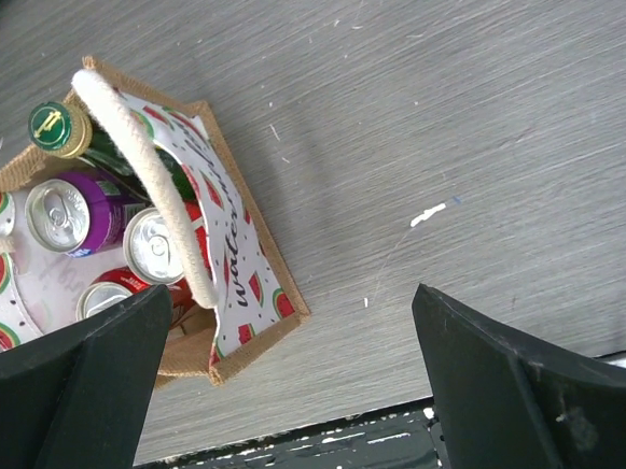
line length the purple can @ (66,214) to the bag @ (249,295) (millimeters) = 144
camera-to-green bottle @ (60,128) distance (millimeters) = 205
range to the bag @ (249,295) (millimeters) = 319
